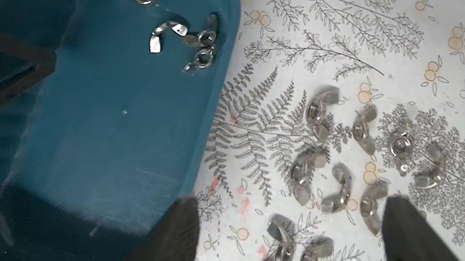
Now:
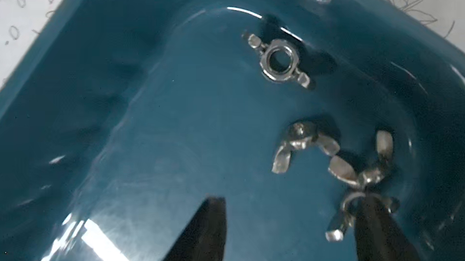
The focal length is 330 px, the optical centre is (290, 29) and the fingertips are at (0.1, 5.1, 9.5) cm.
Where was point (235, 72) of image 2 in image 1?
[120, 6]
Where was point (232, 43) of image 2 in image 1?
out of view
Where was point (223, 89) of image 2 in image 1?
[115, 17]
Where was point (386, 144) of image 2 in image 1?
[211, 20]
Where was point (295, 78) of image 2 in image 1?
out of view
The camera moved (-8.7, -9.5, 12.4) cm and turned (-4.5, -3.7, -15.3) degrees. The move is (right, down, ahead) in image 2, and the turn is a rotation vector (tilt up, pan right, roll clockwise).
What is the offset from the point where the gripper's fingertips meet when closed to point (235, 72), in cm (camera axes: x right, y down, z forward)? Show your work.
In image 1: (120, 6)
Lens distortion: small
With the camera's turn undone = (120, 6) rotated by (4.5, 3.7, 15.3) degrees = (159, -60)
Parallax in y = -60 - 72 = -132 px
Pixels from centre = -60 - 29 = -89 px
Depth = (focal length × move down - pixels from centre × move ahead) / parallax = (330 × (-9.5) - (-89) × 12.4) / (-132) = (-3135 - (-1103.6)) / (-132) = -2031.4 / (-132) = 15.4 cm
Right of the camera = (x - centre x) × depth / focal length = (235 - 290) × 15.4 / 330 = -2.6 cm
Down from the camera = (y - centre y) × depth / focal length = (72 - 29) × 15.4 / 330 = 2.0 cm
From the fingertips = (right, down, depth) - fingertips = (-2.6, 2.0, 15.4) - (0.1, 5.1, 9.5) = (-2.7, -3.1, 5.9) cm
Would closing now pinch that exact spot? no
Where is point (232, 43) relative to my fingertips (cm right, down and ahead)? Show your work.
In image 1: out of view, so can't triangulate
Depth ≈ 16.6 cm
Right of the camera = (x - centre x) × depth / focal length = (232 - 290) × 16.6 / 330 = -2.9 cm
Down from the camera = (y - centre y) × depth / focal length = (43 - 29) × 16.6 / 330 = 0.7 cm
From the fingertips = (right, down, depth) - fingertips = (-2.9, 0.7, 16.6) - (0.1, 5.1, 9.5) = (-3.0, -4.4, 7.1) cm
Would closing now pinch that exact spot? no
